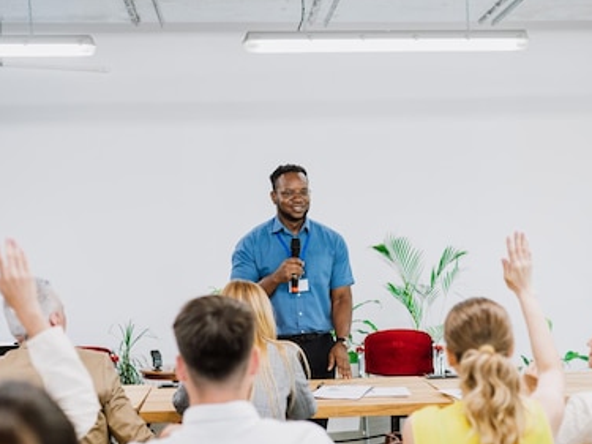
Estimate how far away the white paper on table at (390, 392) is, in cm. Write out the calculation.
Edge pixels: (365, 394), (410, 394)
Actual span ~ 20.9 cm
Span in pixels = 410 - 365 = 45 px
Focal length ~ 860 px
Distance from the camera = focal length * actual span / span in pixels = 860 * 20.9 / 45 = 399.4 cm
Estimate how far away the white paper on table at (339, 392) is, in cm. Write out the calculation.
Edge pixels: (314, 391), (369, 391)
Actual span ~ 26.1 cm
Span in pixels = 369 - 314 = 55 px
Distance from the camera = focal length * actual span / span in pixels = 860 * 26.1 / 55 = 408.1 cm
